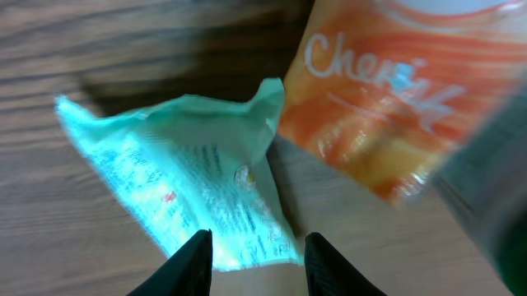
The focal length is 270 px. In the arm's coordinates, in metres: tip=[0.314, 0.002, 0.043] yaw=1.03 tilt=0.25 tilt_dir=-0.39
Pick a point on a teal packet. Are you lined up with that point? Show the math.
Teal packet: pixel (189, 189)
Spot straight below the gripper: (259, 199)
Offset right in the image ≈ -0.028 m
Offset up in the image ≈ 0.005 m
Image right, in the arm's axes = (cos(yaw), sin(yaw)) = (cos(1.03), sin(1.03)) = (0.515, 0.857)
Image up, in the arm's axes = (-sin(yaw), cos(yaw)) = (-0.857, 0.515)
Move = offset right * image right + offset up * image up = -0.028 * (0.515, 0.857) + 0.005 * (-0.857, 0.515) = (-0.019, -0.021) m
New position = tip + move = (0.314, 0.002) + (-0.019, -0.021) = (0.295, -0.019) m
Distance to move = sqrt((-0.019)^2 + (-0.021)^2) = 0.028 m
Lined up (within 0.02 m)? 0.028 >= 0.02, so no
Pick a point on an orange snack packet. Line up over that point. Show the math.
Orange snack packet: pixel (383, 107)
Spot straight below the gripper: (259, 199)
Offset right in the image ≈ 0.035 m
Offset up in the image ≈ 0.048 m
Image right, in the arm's axes = (cos(yaw), sin(yaw)) = (cos(1.03), sin(1.03)) = (0.515, 0.857)
Image up, in the arm's axes = (-sin(yaw), cos(yaw)) = (-0.857, 0.515)
Move = offset right * image right + offset up * image up = 0.035 * (0.515, 0.857) + 0.048 * (-0.857, 0.515) = (-0.023, 0.055) m
New position = tip + move = (0.314, 0.002) + (-0.023, 0.055) = (0.291, 0.057) m
Distance to move = sqrt((-0.023)^2 + 0.055^2) = 0.060 m
Lined up to begin with (within 0.02 m)? 0.060 >= 0.02, so no
